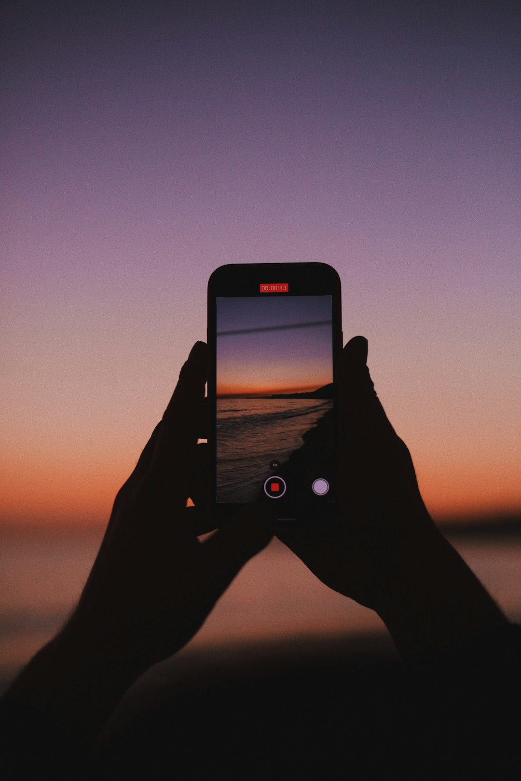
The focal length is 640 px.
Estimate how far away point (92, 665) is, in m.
0.21
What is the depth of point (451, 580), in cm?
26.2
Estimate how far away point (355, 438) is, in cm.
32.1
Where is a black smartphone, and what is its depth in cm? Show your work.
Pixel: (275, 390)
Edges: (272, 263), (282, 523)
Apparent size = √((282 − 272)² + (523 − 263)²) = 260 px
Physical size ≈ 14.2 cm
Distance = focal length × physical size ÷ apparent size = 640 × 14.2 ÷ 260 = 35.0 cm
